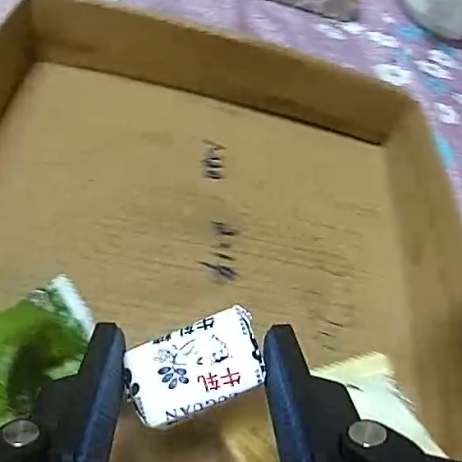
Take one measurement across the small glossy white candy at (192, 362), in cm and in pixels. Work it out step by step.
Real span ≈ 2.0 cm
Opposite edges: (178, 329), (211, 407)
Span in pixels = √((211 − 178)² + (407 − 329)²) = 85 px
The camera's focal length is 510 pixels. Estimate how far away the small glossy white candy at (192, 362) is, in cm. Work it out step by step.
Depth = focal length × real span ÷ span in pixels = 510 × 2.0 ÷ 85 = 12.0 cm
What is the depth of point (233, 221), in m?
0.206
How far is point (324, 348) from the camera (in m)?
0.180
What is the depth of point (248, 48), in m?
0.229
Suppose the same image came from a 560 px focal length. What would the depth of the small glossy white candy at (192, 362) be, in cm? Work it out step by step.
Depth = focal length × real span ÷ span in pixels = 560 × 2.0 ÷ 85 = 13.2 cm
